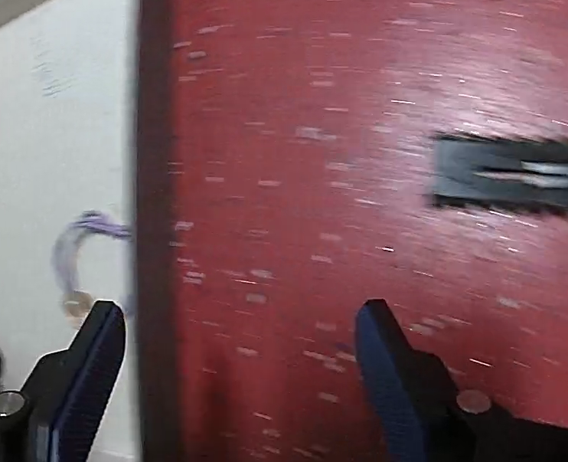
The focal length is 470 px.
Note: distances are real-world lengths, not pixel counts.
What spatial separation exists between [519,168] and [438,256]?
0.045 metres

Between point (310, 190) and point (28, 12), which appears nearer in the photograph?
point (310, 190)

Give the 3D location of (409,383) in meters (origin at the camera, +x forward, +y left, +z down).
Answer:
(0.088, -0.025, 0.030)

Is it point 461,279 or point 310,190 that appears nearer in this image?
point 461,279

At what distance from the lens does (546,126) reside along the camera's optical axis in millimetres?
161

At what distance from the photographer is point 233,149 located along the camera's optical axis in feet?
0.676

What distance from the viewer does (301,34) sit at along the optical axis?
0.200m

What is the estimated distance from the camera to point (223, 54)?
0.698ft

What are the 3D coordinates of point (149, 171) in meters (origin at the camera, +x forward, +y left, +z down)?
(0.196, 0.058, -0.025)

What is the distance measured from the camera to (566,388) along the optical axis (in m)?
0.150

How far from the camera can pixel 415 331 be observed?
0.567 feet

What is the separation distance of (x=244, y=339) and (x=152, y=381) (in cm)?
4.3

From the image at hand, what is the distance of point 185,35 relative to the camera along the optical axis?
222 mm

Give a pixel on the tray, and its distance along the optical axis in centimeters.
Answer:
(155,128), 20.3 centimeters

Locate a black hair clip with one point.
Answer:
[526, 174]

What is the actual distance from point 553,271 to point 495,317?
2.8 centimetres

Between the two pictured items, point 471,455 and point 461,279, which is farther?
point 461,279

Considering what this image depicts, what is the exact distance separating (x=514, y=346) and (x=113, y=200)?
0.191m

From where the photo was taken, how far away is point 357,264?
18.3cm
